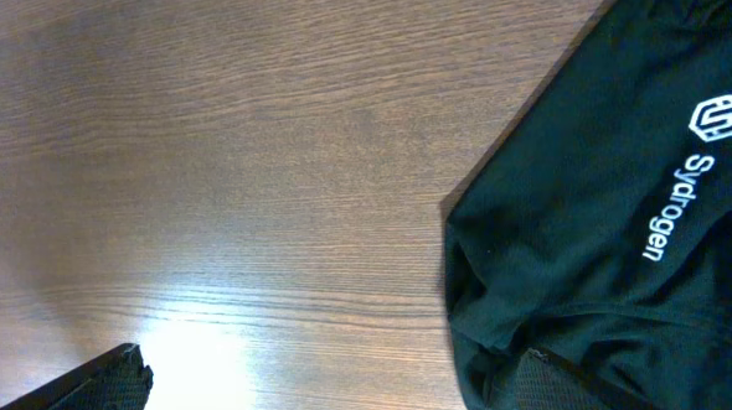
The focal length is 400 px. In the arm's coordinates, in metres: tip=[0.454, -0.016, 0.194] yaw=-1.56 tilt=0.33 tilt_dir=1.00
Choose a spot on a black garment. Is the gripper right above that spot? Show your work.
Black garment: at (589, 227)
Where the gripper would land: (414, 201)
Error right in the picture ~ 0.108 m
Error up in the picture ~ -0.007 m
Picture right, in the arm's axes = (cos(yaw), sin(yaw)) = (cos(-1.56), sin(-1.56)) = (0.011, -1.000)
Picture up, in the arm's axes = (-sin(yaw), cos(yaw)) = (1.000, 0.011)
Move = error right * picture right + error up * picture up = 0.108 * (0.011, -1.000) + (-0.007) * (1.000, 0.011) = (-0.006, -0.108) m
Goal = tip + move = (0.454, -0.016) + (-0.006, -0.108) = (0.448, -0.124) m
Length of the move = sqrt((-0.006)**2 + (-0.108)**2) = 0.108 m
Lined up (within 0.02 m)? 0.108 >= 0.02, so no
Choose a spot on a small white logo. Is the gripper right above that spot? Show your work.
Small white logo: at (711, 120)
Where the gripper would land: (414, 201)
Error right in the picture ~ 0.156 m
Error up in the picture ~ 0.056 m
Picture right, in the arm's axes = (cos(yaw), sin(yaw)) = (cos(-1.56), sin(-1.56)) = (0.011, -1.000)
Picture up, in the arm's axes = (-sin(yaw), cos(yaw)) = (1.000, 0.011)
Move = error right * picture right + error up * picture up = 0.156 * (0.011, -1.000) + 0.056 * (1.000, 0.011) = (0.058, -0.155) m
Goal = tip + move = (0.454, -0.016) + (0.058, -0.155) = (0.512, -0.171) m
Length of the move = sqrt(0.058**2 + (-0.155)**2) = 0.165 m
Lined up (within 0.02 m)? 0.165 >= 0.02, so no
